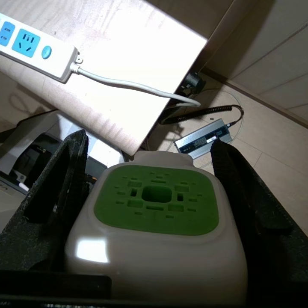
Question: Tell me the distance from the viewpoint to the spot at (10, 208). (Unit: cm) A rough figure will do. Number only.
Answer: 33

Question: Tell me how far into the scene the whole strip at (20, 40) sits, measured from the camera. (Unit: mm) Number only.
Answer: 380

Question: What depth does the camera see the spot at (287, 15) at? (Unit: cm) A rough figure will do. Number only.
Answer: 62

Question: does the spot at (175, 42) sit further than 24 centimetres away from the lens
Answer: Yes.

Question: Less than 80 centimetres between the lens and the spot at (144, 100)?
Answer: Yes.

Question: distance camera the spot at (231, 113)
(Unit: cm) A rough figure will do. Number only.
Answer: 115

